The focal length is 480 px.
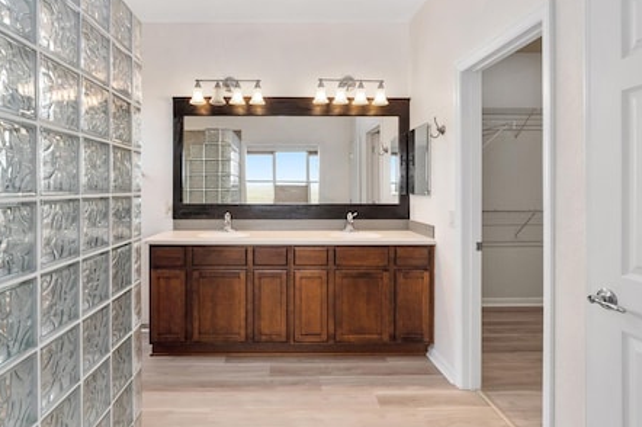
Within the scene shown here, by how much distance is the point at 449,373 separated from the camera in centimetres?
323

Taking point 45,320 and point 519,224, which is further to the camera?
point 519,224

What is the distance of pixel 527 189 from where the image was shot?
5.02 m

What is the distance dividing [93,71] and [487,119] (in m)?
4.17

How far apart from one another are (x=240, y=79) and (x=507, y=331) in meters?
3.14

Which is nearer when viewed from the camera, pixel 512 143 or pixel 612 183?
pixel 612 183

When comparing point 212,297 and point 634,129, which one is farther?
point 212,297

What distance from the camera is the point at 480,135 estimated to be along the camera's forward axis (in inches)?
117

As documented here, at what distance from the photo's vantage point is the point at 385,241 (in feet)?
11.6

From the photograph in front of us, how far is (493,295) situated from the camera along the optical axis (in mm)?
5083

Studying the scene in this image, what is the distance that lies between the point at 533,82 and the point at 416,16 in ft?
5.63

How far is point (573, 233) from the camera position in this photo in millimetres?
1863

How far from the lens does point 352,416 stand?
8.81ft

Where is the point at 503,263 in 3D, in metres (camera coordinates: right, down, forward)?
(1.85, 0.50, 5.07)

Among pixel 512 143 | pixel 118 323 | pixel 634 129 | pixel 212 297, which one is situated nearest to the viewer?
pixel 634 129

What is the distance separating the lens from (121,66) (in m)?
1.80

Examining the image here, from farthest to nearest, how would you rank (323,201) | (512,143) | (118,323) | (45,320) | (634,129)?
1. (512,143)
2. (323,201)
3. (118,323)
4. (634,129)
5. (45,320)

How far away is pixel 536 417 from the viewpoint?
270 cm

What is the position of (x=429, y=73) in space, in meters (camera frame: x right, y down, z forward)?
(0.80, -1.05, 3.57)

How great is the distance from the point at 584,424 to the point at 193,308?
2495 millimetres

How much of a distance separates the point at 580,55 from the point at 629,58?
284 mm

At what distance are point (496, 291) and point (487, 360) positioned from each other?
1.65 metres

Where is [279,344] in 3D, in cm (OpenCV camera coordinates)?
(-31, 96, 355)
